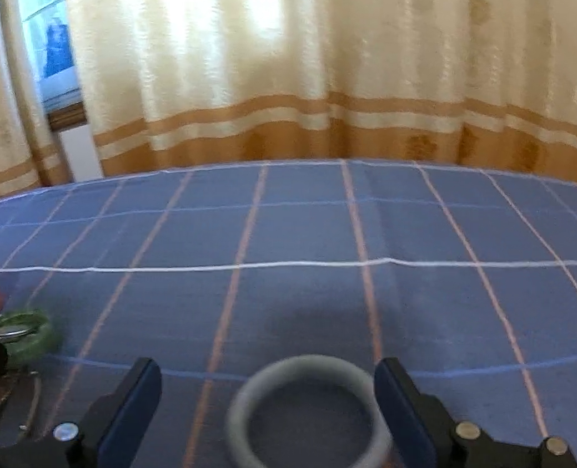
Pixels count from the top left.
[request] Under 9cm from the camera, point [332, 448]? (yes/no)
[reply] No
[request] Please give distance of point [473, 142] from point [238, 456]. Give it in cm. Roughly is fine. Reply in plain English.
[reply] They're about 81cm apart.
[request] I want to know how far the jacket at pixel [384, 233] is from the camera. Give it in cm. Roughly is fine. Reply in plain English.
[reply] I'd need a view that shows the jacket, and this one doesn't.
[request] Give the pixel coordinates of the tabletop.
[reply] [441, 239]
